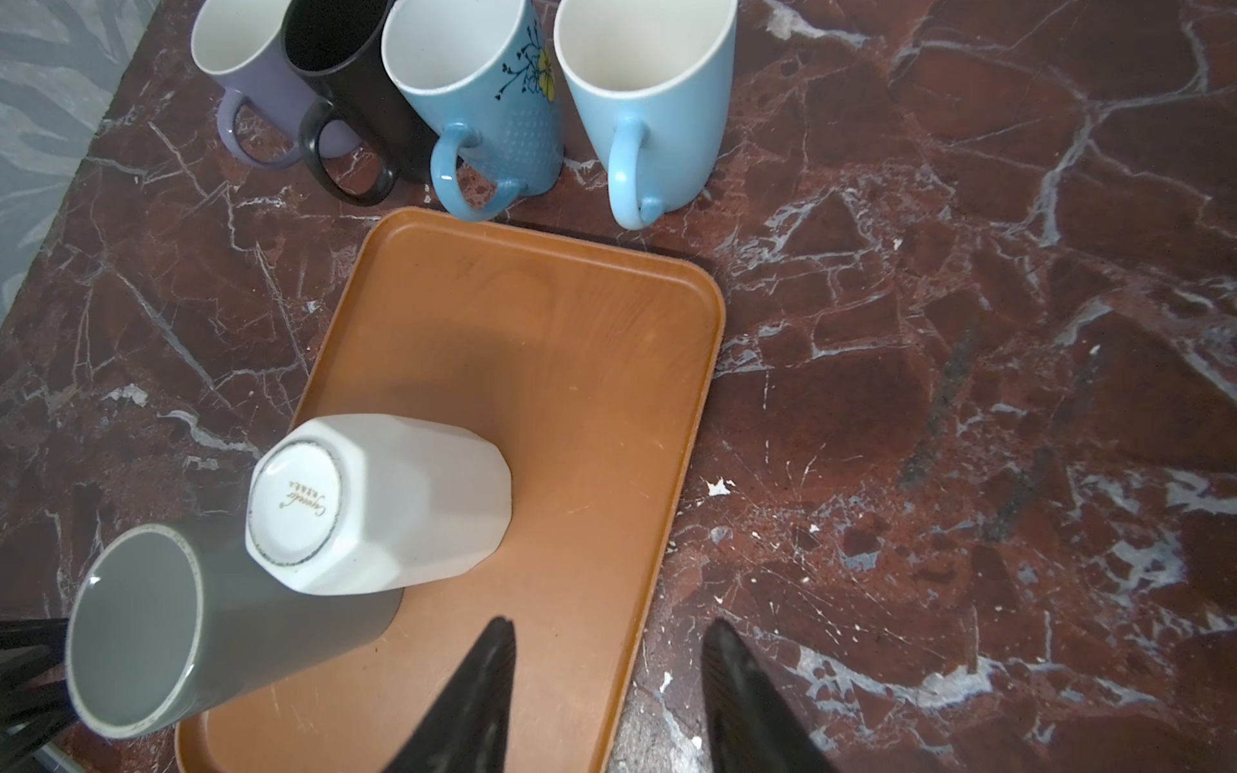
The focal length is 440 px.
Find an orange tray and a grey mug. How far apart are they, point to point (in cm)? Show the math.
Orange tray: pixel (547, 342), depth ≈ 28.5 cm
Grey mug: pixel (191, 629), depth ≈ 17.3 cm
Difference across the image ≈ 17.4 cm
Depth difference = 28.5 - 17.3 = 11.2 cm
Distance = sqrt(difference across the image^2 + depth difference^2) = sqrt(17.4^2 + 11.2^2) = 20.7 cm
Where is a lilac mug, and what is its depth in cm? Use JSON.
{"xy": [234, 41], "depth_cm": 32.2}
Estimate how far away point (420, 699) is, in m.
0.258
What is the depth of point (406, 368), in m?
0.307
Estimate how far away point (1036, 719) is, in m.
0.195
